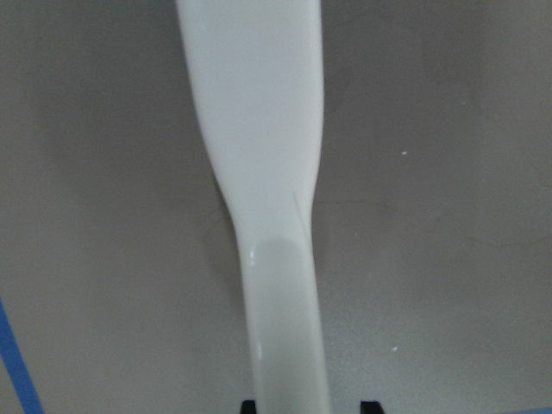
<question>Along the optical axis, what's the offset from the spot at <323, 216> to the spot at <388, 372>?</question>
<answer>29 mm.</answer>
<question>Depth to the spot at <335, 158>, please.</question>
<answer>175 mm.</answer>
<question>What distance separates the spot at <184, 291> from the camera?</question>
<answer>192 mm.</answer>
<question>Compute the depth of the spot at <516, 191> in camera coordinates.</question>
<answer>184 mm.</answer>
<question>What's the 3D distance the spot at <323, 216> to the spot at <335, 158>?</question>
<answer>28 mm.</answer>
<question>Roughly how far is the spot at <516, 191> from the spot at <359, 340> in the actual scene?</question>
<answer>104 mm.</answer>
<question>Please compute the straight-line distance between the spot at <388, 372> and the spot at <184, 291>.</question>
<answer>116 mm.</answer>
